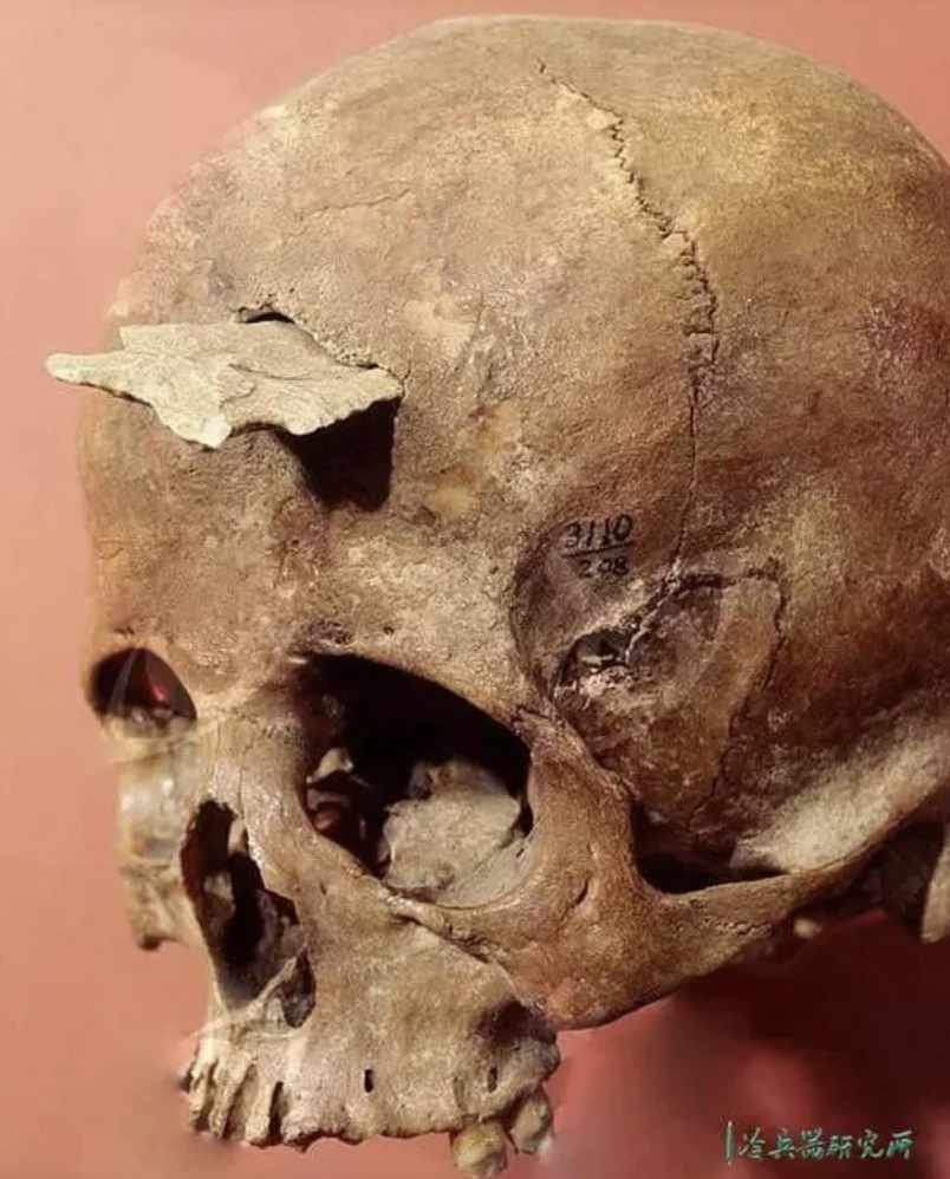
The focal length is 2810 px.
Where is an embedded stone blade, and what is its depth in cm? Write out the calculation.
Position in the image: (231, 378)
Edge pixels: (46, 364), (401, 392)
Apparent size = √((401 − 46)² + (392 − 364)²) = 356 px
True size ≈ 5.4 cm
Distance from the camera = focal length × true size ÷ apparent size = 2810 × 5.4 ÷ 356 = 42.6 cm
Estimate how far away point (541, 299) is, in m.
0.439
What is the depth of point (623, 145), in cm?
45.0
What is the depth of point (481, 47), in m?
0.472
